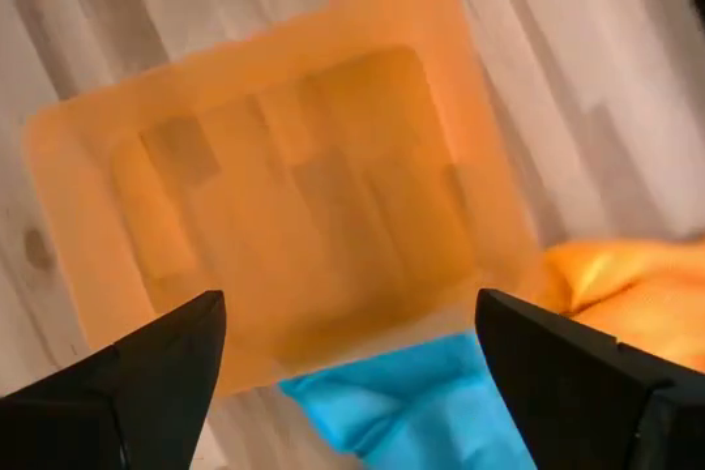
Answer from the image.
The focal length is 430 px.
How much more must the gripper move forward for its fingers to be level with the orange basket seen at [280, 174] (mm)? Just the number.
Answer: 195
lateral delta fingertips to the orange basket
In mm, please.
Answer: 36 to the left
